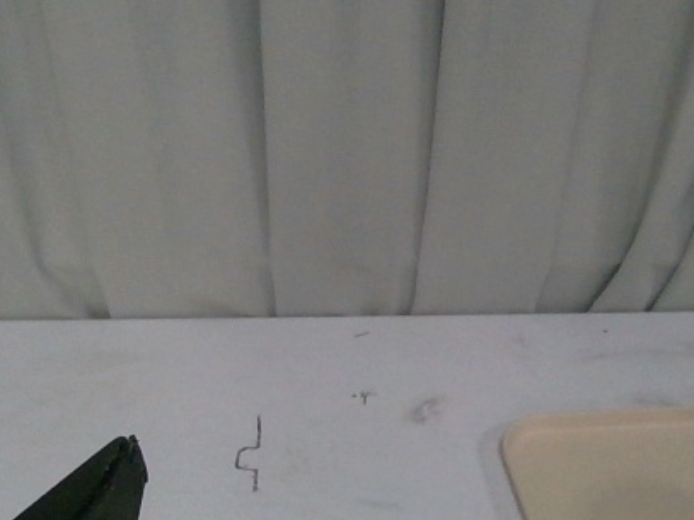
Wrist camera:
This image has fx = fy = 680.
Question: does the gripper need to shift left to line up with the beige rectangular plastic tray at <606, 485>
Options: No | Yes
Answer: No

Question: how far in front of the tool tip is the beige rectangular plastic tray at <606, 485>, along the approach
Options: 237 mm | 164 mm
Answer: 237 mm

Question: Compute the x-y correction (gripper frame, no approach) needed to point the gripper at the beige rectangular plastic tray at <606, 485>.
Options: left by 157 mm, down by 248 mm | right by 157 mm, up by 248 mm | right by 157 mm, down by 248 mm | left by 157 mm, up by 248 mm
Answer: right by 157 mm, down by 248 mm

